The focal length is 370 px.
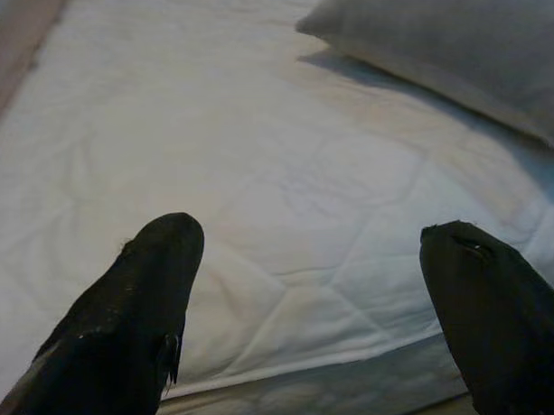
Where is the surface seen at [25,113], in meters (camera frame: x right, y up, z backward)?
(-0.357, 0.134, -0.529)

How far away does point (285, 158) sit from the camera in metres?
0.405

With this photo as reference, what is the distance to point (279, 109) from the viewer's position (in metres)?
0.478

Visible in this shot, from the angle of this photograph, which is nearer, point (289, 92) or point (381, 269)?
point (381, 269)

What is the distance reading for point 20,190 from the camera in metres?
0.403

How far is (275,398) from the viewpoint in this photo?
340 mm

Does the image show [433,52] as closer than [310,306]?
No

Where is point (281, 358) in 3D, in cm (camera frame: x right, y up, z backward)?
(0.4, -12.7, -30.9)

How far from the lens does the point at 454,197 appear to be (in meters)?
0.358

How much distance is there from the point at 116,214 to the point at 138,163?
0.259 ft

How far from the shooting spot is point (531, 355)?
6.1 centimetres

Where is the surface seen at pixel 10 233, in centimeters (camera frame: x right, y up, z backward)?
(-25.8, -2.5, -36.1)

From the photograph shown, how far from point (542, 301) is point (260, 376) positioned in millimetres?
285

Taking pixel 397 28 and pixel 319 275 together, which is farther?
pixel 397 28

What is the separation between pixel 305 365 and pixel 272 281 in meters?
0.081

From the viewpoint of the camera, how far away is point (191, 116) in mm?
485

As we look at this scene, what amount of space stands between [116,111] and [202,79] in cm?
13.4

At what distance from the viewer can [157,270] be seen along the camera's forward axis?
0.072m

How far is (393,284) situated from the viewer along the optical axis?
1.060ft

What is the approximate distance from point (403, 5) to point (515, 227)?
0.269m
